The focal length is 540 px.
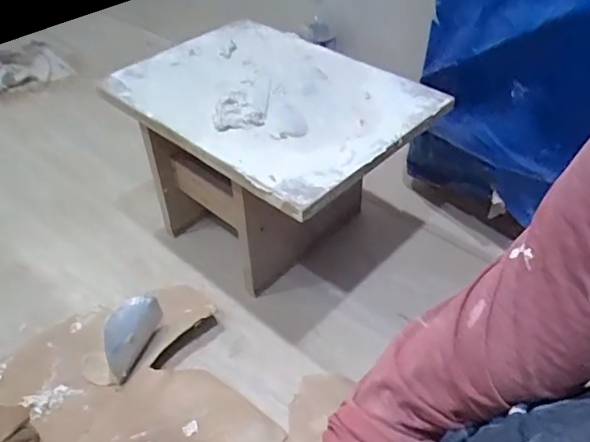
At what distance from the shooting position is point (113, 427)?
62.5 cm

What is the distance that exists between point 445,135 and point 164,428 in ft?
1.83

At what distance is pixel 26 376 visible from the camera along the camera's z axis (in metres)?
0.73

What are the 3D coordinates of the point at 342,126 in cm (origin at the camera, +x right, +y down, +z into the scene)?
(5.9, -11.7, 67.0)

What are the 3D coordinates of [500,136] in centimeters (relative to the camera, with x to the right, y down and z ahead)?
(27.2, -11.2, 71.6)

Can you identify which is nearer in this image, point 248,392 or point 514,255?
point 514,255

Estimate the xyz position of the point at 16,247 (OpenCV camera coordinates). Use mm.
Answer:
(-455, 43, 882)

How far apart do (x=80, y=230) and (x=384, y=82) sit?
566 mm

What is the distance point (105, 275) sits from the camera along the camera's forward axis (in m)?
0.87

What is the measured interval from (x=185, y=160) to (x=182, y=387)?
31.8 cm

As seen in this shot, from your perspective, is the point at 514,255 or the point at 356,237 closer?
the point at 514,255

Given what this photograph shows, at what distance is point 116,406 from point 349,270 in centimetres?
41.9

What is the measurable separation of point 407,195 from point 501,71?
1.173ft

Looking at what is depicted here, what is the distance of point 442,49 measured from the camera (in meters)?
0.73

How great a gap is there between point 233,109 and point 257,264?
234mm

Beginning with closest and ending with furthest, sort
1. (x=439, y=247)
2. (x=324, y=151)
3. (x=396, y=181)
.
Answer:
(x=324, y=151)
(x=439, y=247)
(x=396, y=181)

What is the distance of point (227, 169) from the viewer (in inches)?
24.46

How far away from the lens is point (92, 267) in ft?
2.89

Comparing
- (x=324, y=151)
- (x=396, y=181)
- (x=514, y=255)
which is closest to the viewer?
(x=514, y=255)

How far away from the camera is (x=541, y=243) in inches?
11.00

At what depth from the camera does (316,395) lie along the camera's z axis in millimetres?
664

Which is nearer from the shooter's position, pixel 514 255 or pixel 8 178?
pixel 514 255

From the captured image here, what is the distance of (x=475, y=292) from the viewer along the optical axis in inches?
12.65
